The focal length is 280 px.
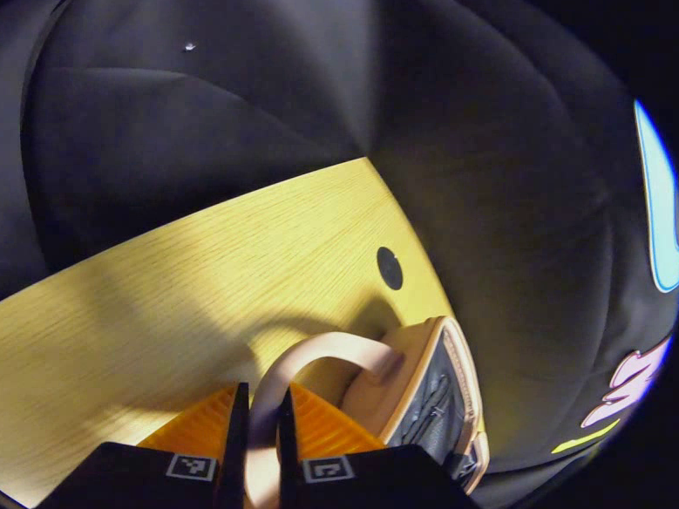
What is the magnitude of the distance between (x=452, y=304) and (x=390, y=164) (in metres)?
0.293

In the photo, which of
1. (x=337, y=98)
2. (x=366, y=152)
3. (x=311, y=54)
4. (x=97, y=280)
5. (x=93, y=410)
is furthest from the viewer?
(x=366, y=152)

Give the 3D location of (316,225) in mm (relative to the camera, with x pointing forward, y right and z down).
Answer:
(260, -21, -31)

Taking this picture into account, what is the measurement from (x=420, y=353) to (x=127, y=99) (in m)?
0.438

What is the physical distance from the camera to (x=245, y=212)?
19.9cm

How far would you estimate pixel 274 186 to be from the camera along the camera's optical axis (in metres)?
0.237

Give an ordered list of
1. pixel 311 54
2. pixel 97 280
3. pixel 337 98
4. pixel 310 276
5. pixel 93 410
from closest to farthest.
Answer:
pixel 93 410 → pixel 97 280 → pixel 310 276 → pixel 311 54 → pixel 337 98

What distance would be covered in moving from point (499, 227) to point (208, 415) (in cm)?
38.8

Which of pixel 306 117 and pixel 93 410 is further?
pixel 306 117

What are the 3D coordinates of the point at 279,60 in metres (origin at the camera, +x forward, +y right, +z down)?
(0.273, -0.055, -0.284)

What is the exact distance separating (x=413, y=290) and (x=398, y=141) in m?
0.236

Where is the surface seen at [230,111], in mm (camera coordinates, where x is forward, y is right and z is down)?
(322, -138, -230)

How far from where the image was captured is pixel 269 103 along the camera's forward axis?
0.335 m

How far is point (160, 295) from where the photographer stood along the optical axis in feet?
0.413

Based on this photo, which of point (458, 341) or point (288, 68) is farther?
point (288, 68)

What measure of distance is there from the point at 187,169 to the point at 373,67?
0.297 meters

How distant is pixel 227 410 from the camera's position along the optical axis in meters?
0.096

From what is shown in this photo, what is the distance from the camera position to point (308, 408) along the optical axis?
0.350 feet

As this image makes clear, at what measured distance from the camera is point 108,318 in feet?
0.322

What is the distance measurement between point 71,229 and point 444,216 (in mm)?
537

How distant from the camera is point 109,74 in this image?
18.2 centimetres

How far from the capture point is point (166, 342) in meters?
0.118
